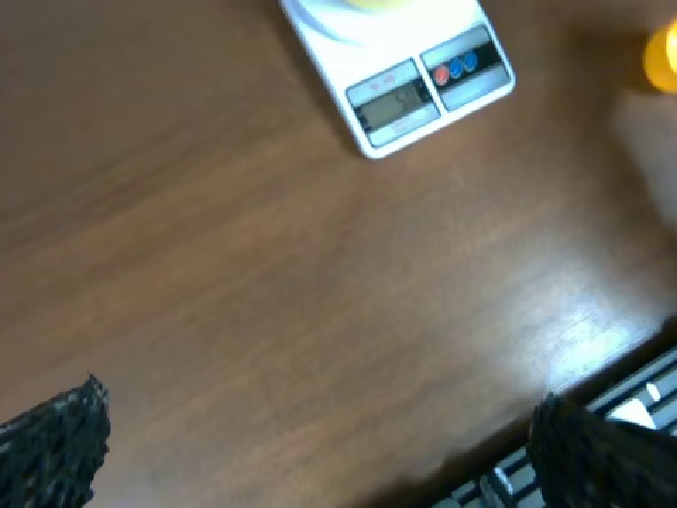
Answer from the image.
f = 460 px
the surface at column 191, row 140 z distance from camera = 37.4 centimetres
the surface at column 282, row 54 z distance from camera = 39.3 centimetres
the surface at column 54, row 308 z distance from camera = 34.6 centimetres
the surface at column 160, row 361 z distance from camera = 35.1 centimetres
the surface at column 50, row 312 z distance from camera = 34.5 centimetres
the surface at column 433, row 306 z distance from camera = 38.3 centimetres
